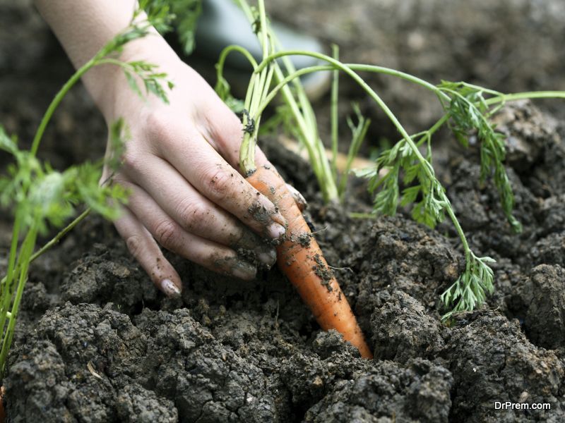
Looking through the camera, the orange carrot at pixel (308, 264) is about 0.496 metres away.
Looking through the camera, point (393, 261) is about 0.499 metres away.
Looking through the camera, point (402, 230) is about 0.510 metres away.
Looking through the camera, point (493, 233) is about 0.548 metres away.
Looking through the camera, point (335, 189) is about 0.606 metres away.
